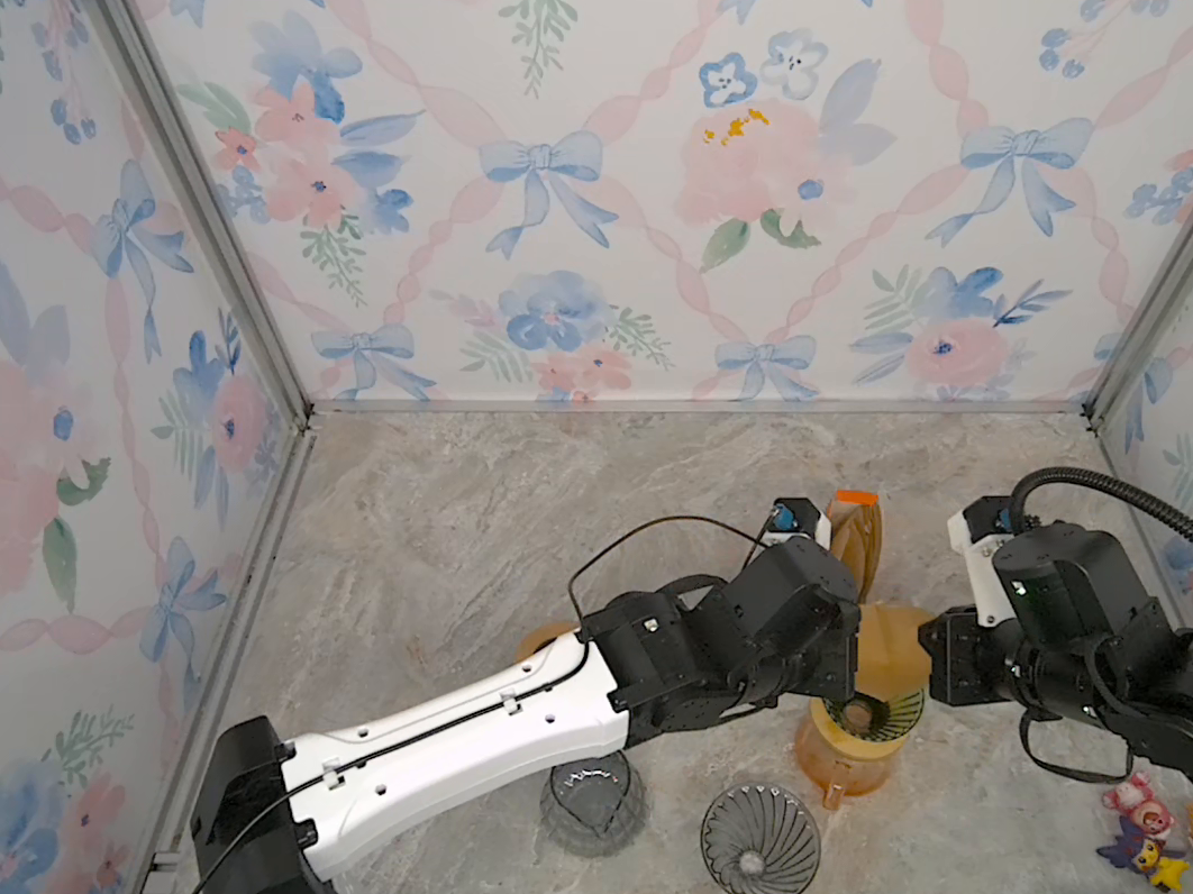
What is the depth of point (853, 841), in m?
0.852
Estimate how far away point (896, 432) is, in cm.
123.3
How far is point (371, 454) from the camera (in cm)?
119.1
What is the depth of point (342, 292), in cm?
113.2
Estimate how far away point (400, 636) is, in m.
1.003
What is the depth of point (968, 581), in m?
1.064
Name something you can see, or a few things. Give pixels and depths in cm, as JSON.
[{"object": "orange glass carafe", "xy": [839, 764], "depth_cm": 83.4}, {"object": "clear glass dripper", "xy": [764, 847], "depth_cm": 82.3}]
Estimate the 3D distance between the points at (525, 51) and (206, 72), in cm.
34.8
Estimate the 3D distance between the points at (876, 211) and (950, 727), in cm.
62.8
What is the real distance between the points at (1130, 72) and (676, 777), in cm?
91.2
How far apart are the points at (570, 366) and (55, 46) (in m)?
0.667
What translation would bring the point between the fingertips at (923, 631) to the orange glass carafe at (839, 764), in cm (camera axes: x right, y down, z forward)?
-4.0, 15.4, 13.4
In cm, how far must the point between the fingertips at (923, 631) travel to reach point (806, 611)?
22.9
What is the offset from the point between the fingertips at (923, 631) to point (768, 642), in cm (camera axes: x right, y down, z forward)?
-15.3, -2.1, -17.0
